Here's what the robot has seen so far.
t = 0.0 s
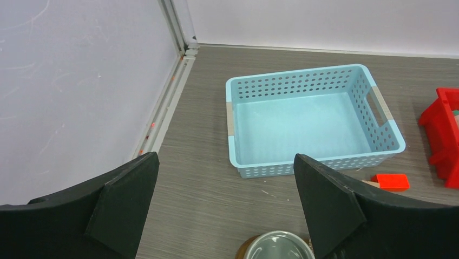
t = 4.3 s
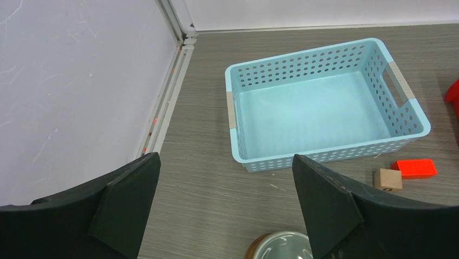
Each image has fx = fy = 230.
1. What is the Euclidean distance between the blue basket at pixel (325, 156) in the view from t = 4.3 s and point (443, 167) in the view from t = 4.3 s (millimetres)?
197 mm
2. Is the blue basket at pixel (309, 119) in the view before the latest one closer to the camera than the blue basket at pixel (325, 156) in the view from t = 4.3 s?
Nope
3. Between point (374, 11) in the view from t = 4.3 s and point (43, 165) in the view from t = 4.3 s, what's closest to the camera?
Point (43, 165) in the view from t = 4.3 s
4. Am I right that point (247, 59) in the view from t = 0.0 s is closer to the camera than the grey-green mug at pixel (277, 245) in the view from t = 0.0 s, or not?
Nope
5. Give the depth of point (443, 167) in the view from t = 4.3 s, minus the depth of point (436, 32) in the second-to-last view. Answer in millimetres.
-174 mm
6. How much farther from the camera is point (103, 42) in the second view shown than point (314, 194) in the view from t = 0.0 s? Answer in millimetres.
331 mm
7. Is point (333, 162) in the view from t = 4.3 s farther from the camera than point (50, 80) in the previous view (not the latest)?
Yep
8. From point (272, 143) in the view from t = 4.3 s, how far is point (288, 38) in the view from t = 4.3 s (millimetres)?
299 mm
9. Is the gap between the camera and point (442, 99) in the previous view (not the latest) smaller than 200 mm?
Nope
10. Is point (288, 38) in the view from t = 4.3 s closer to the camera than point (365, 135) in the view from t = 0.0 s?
Nope
